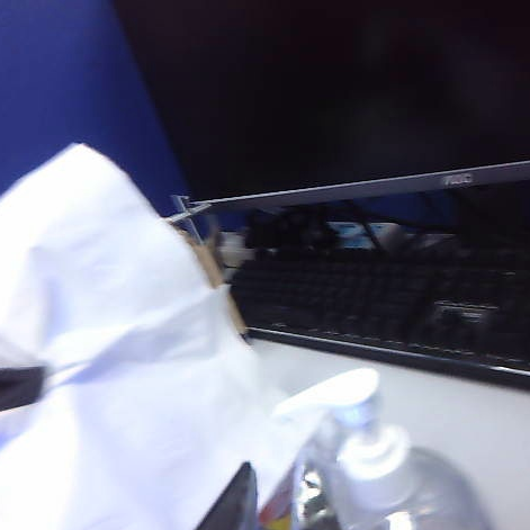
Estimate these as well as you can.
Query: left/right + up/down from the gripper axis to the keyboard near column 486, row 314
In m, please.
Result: right: 0.14 m, down: 0.17 m
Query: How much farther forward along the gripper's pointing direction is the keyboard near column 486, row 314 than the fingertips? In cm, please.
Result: 28 cm
